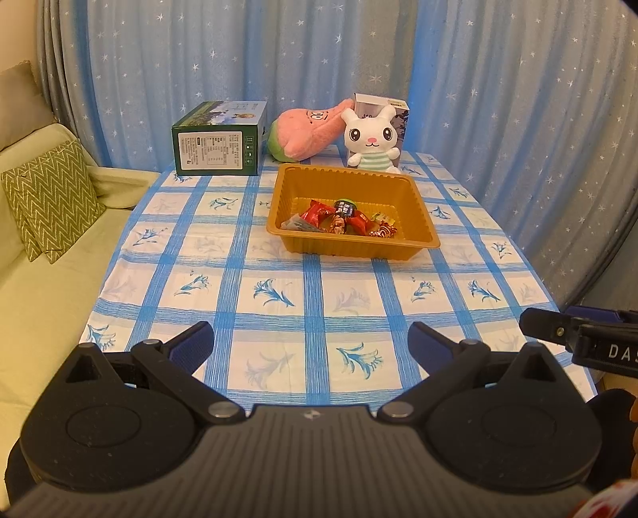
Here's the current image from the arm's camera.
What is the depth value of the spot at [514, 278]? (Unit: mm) 482
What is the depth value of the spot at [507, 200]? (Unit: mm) 935
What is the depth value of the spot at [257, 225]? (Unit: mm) 540
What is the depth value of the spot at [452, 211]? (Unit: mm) 634
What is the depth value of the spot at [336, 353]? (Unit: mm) 360
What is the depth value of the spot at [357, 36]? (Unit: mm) 690
